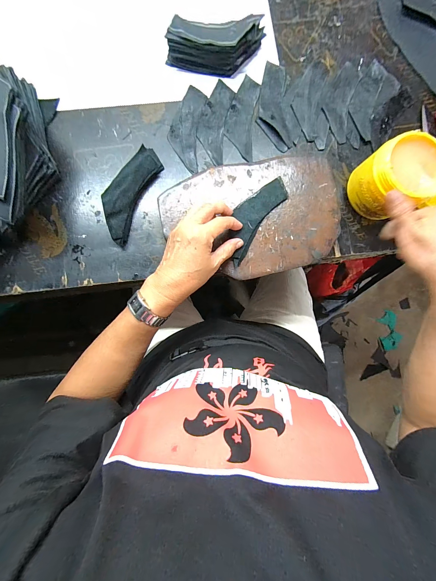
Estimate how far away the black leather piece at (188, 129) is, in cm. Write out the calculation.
Opposite edges: (195, 88), (185, 167)
Physical size ≈ 12.7 cm
Size in pixels = sqrt((195 - 185)^2 + (167 - 88)^2) = 80 px
Focal length ≈ 240 px
Depth = focal length * physical size / size in pixels = 240 * 12.7 / 80 = 38.1 cm
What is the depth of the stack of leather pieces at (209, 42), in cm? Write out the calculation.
Opposite edges: (165, 36), (265, 35)
Physical size ≈ 15.1 cm
Size in pixels = sqrt((265 - 165)^2 + (36 - 35)^2) = 100 px
Depth = focal length * physical size / size in pixels = 240 * 15.1 / 100 = 36.2 cm
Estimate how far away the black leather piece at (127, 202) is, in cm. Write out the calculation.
Opposite edges: (152, 148), (110, 234)
Physical size ≈ 14.1 cm
Size in pixels = sqrt((152 - 110)^2 + (234 - 148)^2) = 96 px
Depth = focal length * physical size / size in pixels = 240 * 14.1 / 96 = 35.2 cm
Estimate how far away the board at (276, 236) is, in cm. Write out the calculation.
Opposite edges: (163, 235), (339, 198)
Physical size ≈ 27.1 cm
Size in pixels = sqrt((339 - 163)^2 + (235 - 198)^2) = 180 px
Depth = focal length * physical size / size in pixels = 240 * 27.1 / 180 = 36.1 cm
